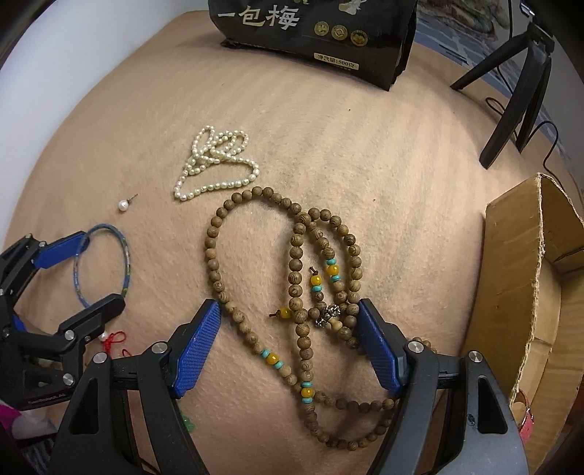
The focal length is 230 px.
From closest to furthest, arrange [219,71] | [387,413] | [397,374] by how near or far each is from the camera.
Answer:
[397,374]
[387,413]
[219,71]

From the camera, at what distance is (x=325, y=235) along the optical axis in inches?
4.83

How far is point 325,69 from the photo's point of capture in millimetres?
172

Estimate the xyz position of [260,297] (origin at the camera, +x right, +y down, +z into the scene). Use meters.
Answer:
(-0.014, 0.029, 0.115)

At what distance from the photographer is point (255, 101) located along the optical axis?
159mm

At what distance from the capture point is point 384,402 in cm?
9.2

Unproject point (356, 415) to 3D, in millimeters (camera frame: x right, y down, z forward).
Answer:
(38, 94, 93)

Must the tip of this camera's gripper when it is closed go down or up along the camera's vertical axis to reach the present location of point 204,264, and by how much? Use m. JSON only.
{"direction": "up", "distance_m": 0.024}

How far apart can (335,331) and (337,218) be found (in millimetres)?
60

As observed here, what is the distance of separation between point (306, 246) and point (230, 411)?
0.342 feet

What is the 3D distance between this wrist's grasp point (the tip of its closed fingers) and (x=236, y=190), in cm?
7.6

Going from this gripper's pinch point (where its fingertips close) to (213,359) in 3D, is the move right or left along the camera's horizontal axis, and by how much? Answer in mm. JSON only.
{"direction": "left", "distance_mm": 41}

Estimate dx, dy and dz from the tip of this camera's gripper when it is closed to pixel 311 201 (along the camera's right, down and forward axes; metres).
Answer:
(0.013, -0.061, 0.000)

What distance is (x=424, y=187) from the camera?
13.0 centimetres

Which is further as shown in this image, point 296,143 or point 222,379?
point 296,143

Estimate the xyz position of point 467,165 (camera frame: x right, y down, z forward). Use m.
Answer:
(0.153, -0.066, 0.136)

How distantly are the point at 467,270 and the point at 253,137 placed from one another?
173 millimetres

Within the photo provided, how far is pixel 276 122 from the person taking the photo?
15.0 centimetres

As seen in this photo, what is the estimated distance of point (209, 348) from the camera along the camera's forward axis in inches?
3.71

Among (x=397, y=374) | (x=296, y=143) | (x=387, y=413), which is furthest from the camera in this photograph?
(x=296, y=143)

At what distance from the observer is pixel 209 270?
12.0 centimetres

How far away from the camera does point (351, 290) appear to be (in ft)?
0.368

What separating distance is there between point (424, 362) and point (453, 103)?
0.262m

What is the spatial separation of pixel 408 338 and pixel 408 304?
0.019 meters

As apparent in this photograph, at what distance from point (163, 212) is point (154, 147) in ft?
0.222

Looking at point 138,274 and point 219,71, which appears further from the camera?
point 219,71

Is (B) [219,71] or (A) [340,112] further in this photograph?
(B) [219,71]
